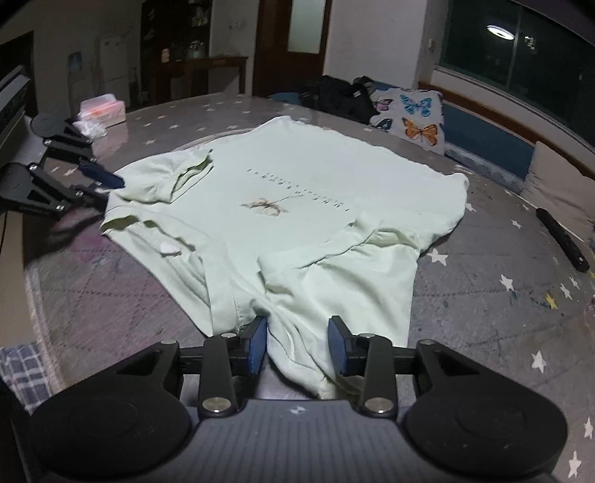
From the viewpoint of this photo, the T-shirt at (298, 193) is 30.8 centimetres away.
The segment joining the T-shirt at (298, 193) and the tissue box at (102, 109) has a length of 57.9 centimetres.
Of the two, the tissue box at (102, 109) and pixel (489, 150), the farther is pixel (489, 150).
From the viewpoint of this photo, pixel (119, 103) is 50.4 centimetres away.
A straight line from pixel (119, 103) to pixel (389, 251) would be 70.1 centimetres long.
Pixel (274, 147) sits 41.3 centimetres from the camera.
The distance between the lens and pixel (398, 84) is 166.9 centimetres.
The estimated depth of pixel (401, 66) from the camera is 156.7 centimetres.
